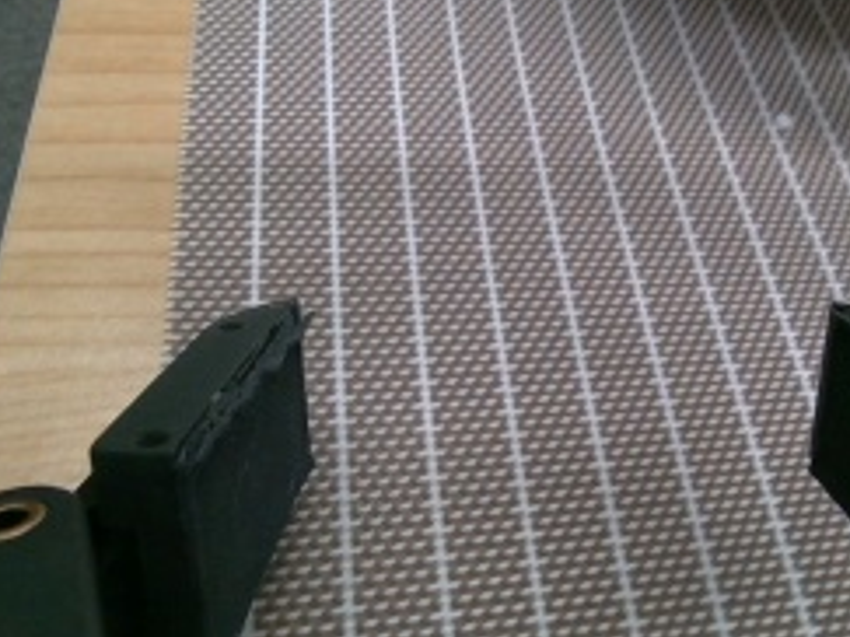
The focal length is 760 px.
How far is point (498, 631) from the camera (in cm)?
10.1
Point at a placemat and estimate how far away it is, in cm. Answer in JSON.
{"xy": [585, 134], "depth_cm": 14.8}
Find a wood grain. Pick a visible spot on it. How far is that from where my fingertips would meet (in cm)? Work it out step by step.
Where the fingertips would meet: pixel (561, 358), depth ≈ 11.4 cm
Wood grain: pixel (68, 365), depth ≈ 11.1 cm
Ahead = object depth − fingertip depth = 11.1 − 11.4 = -0.3 cm
Right of the fingertips ≈ -7.2 cm
Down from the fingertips ≈ 0.1 cm
Straight-line distance = √(ahead² + right² + down²) = √((-0.3)² + (-7.2)² + 0.1²) = 7.2 cm
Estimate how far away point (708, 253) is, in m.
0.138
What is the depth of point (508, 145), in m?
0.144
